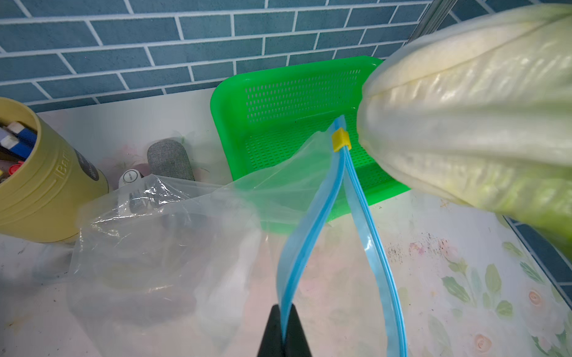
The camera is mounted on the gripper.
What distance is the spot at pixel column 515, row 22 from the camera at?
=> 100 millimetres, roughly.
What distance is the spot at pixel column 108, row 234 from the camera at?
=> 282 millimetres, roughly.
What distance is the spot at pixel column 124, row 328 from the camera at?
=> 255 millimetres, roughly.
What distance is the spot at pixel column 432, row 45 from the camera at?
=> 111 millimetres, roughly.
What distance is the spot at pixel column 276, row 45 from the camera at?
=> 457 millimetres, roughly.
What distance is the spot at pixel column 223, row 128 from the camera at?
=> 309 millimetres, roughly.
how far away is the spot at pixel column 172, row 349 from the camera in this shot
=> Maybe 256 millimetres.
Not the pixel distance, the real one: how far is the spot at pixel column 223, row 128 from the spot at pixel column 276, row 45?
=> About 257 millimetres apart.
